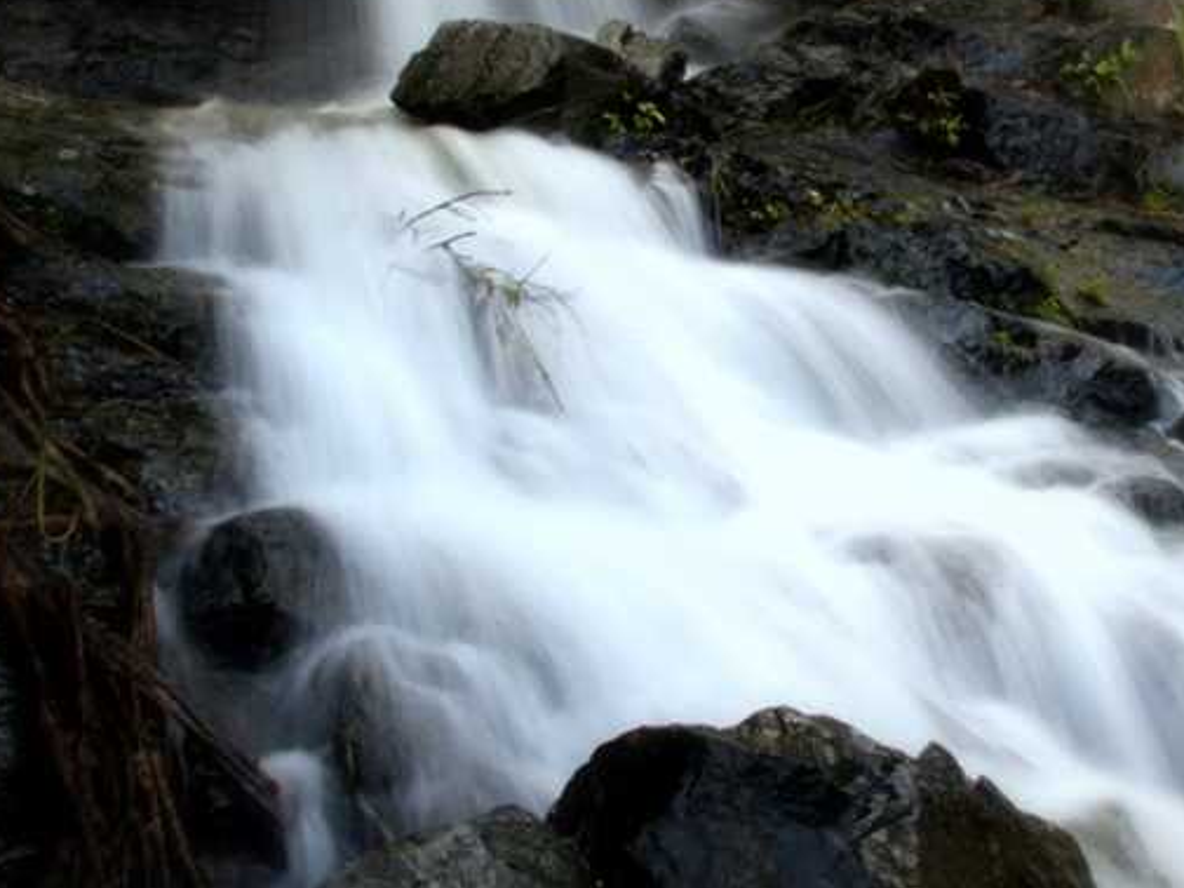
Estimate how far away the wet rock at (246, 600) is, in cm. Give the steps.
Endpoints: (257, 508), (257, 672)
Real size ≈ 30.9 cm
Size in the image = 672 - 508 = 164 px
Focal length ≈ 1900 px
Depth = focal length × real size / size in the image = 1900 × 30.9 / 164 = 358.0 cm
